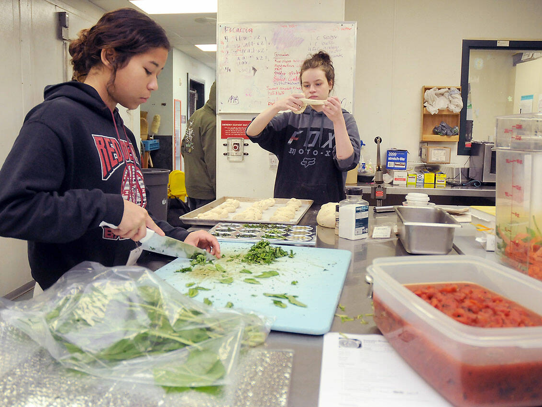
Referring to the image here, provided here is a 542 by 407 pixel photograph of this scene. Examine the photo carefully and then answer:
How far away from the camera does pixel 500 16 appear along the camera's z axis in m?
4.64

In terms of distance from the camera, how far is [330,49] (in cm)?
409

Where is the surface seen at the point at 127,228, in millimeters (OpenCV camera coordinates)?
(-409, 70, 1219)

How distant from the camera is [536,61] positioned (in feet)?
15.6

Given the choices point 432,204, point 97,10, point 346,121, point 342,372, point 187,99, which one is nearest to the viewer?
point 342,372

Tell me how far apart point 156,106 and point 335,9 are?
512 cm

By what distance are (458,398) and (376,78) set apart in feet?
14.7

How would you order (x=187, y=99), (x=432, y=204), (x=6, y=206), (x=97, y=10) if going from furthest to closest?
(x=187, y=99) > (x=97, y=10) > (x=432, y=204) > (x=6, y=206)

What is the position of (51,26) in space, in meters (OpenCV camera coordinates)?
(-2.32, -1.87, 4.50)

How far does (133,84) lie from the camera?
57.3 inches

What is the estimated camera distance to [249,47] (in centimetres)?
413

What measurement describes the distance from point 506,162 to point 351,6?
3.75 metres

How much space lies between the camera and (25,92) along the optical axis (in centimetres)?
407

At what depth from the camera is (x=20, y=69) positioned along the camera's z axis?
3.99 m

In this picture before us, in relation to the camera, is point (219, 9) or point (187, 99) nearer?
point (219, 9)

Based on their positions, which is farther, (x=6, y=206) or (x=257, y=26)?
(x=257, y=26)

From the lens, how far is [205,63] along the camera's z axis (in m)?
10.5

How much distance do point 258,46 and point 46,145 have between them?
3.27 m

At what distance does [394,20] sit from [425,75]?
0.69 m

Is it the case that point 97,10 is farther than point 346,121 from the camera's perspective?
Yes

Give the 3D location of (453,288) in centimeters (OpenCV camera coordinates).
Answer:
(40, 19, 95)

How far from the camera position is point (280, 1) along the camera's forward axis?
162 inches

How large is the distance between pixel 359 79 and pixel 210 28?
10.6 ft
